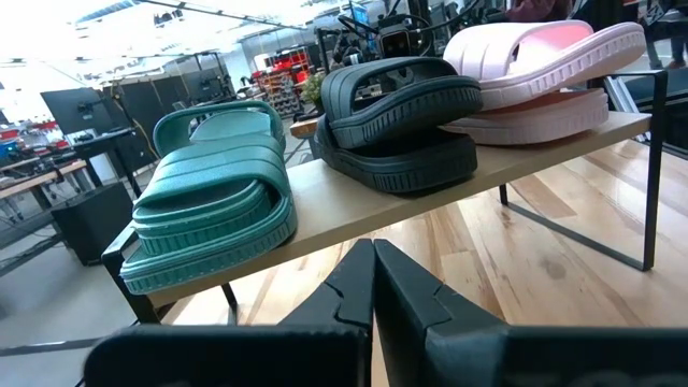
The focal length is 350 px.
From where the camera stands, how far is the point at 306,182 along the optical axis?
13.63 inches

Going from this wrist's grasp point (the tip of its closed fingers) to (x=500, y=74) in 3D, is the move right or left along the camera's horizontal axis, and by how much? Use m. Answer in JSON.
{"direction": "right", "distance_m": 0.101}

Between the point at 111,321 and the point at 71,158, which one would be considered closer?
the point at 111,321

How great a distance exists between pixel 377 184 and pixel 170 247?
144 millimetres

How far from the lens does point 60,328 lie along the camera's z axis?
7.169 feet

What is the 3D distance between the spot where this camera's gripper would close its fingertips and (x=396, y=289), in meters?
0.036

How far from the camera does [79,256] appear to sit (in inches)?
116.56

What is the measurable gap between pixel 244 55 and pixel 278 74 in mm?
513

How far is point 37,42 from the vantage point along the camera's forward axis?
4.037 m

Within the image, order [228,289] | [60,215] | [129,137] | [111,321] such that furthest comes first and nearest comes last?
[129,137] → [60,215] → [111,321] → [228,289]

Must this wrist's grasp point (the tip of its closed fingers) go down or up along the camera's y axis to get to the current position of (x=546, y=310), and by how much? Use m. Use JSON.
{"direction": "down", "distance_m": 0.085}

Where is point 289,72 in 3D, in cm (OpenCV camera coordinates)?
(-79.3, -174.7, 489.4)

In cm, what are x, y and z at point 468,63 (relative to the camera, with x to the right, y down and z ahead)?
(9.7, -10.5, 27.5)

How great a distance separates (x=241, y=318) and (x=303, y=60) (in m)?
4.957

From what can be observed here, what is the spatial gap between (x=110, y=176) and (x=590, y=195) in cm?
429.3

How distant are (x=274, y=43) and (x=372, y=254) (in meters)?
5.186

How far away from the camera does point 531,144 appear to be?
0.276m

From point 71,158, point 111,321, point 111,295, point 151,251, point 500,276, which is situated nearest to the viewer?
point 151,251

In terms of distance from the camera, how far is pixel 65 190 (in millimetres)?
3309

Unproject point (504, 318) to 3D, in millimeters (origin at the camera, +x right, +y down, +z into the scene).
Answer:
(146, 113, 319)

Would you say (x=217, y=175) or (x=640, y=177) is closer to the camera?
(x=217, y=175)

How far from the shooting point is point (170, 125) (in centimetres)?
29.0

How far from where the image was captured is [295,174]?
382mm

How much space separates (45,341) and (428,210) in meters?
2.760

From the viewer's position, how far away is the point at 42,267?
315.4 cm

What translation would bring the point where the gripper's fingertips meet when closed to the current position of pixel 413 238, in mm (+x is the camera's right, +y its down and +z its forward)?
(84, 39, 381)

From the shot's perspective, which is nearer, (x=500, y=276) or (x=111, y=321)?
(x=500, y=276)
